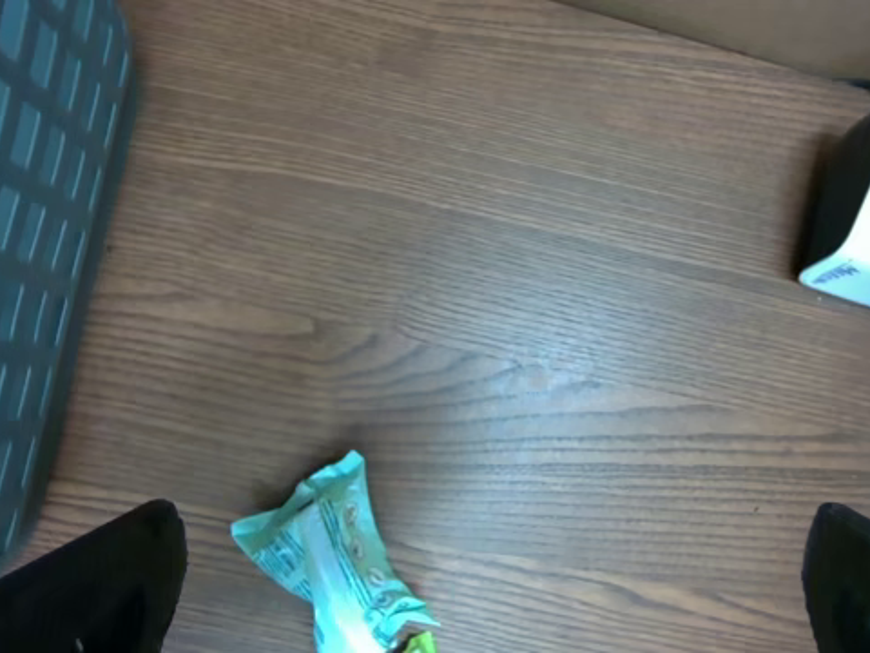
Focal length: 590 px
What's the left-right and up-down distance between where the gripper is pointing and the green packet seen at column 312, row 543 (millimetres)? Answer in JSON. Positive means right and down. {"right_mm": -92, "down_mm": 168}
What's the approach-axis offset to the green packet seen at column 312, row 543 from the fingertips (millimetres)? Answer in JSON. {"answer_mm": 159}
